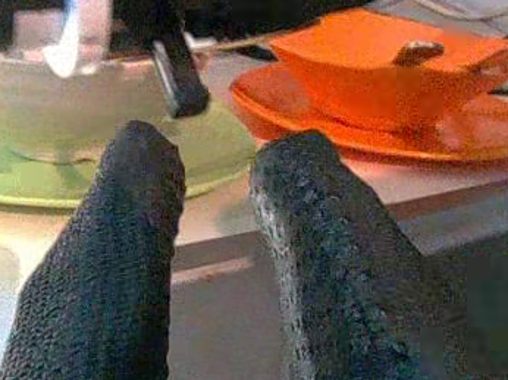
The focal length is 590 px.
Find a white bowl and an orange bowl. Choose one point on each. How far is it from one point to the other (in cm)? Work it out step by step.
White bowl: at (53, 119), depth ≈ 28.4 cm
Orange bowl: at (339, 85), depth ≈ 36.6 cm
Offset in the image plane ≈ 16.1 cm
Depth offset = 36.6 - 28.4 = 8.2 cm
Total distance = √(offset in the image plane² + depth offset²) = √(16.1² + 8.2²) = 18.1 cm
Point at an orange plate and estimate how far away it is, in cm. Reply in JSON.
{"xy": [494, 129], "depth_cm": 38.9}
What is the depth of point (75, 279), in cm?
6.5
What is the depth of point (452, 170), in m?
0.359
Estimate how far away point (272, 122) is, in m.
0.398
